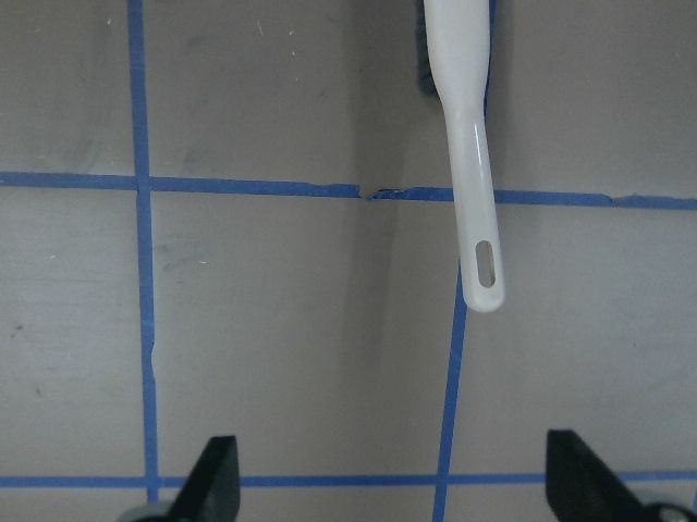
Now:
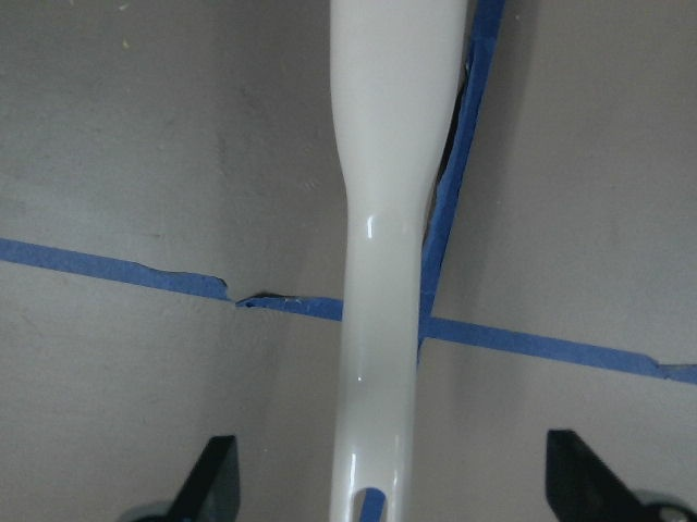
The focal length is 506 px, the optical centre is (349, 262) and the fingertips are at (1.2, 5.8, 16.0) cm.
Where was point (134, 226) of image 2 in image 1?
[303, 161]
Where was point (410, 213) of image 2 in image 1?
[477, 108]
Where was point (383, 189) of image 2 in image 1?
[463, 98]
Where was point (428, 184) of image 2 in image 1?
[482, 93]
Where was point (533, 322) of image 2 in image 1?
[537, 183]
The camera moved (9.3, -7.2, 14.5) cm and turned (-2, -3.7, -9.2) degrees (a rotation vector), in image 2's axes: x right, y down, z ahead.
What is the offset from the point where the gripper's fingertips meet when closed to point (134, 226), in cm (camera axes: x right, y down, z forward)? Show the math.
In image 1: (303, 161)
Lens distortion: small
With the camera's turn undone = (303, 161) rotated by (2, 3.7, 9.2) degrees = (354, 139)
Disparity in x = 354 - 134 = 220 px
Pixels from centre = 354 - 349 = 5 px
Depth = (focal length * move right - pixels from centre * move ahead) / disparity = (506 * 9.3 - 5 * 14.5) / 220 = (4705.8 - 72.5) / 220 = 4633.3 / 220 = 21.1 cm
Right of the camera = (x - centre x) * depth / focal length = (134 - 349) * 21.1 / 506 = -9.0 cm
Down from the camera = (y - centre y) * depth / focal length = (226 - 262) * 21.1 / 506 = -1.5 cm
Offset = (right, down, depth) - fingertips = (-9.0, -1.5, 21.1) - (1.2, 5.8, 16.0) = (-10.2, -7.3, 5.1) cm
Between the fingers? no
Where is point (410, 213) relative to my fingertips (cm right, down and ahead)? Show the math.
In image 1: (477, 108)
Lens distortion: small
With the camera's turn undone = (477, 108) rotated by (2, 3.7, 9.2) degrees = (539, 111)
Disparity in x = 539 - 410 = 129 px
Pixels from centre = 539 - 349 = 190 px
Depth = (focal length * move right - pixels from centre * move ahead) / disparity = (506 * 9.3 - 190 * 14.5) / 129 = (4705.8 - 2755) / 129 = 1950.8 / 129 = 15.1 cm
Right of the camera = (x - centre x) * depth / focal length = (410 - 349) * 15.1 / 506 = 1.8 cm
Down from the camera = (y - centre y) * depth / focal length = (213 - 262) * 15.1 / 506 = -1.5 cm
Offset = (right, down, depth) - fingertips = (1.8, -1.5, 15.1) - (1.2, 5.8, 16.0) = (0.6, -7.3, -0.9) cm
Between the fingers? no
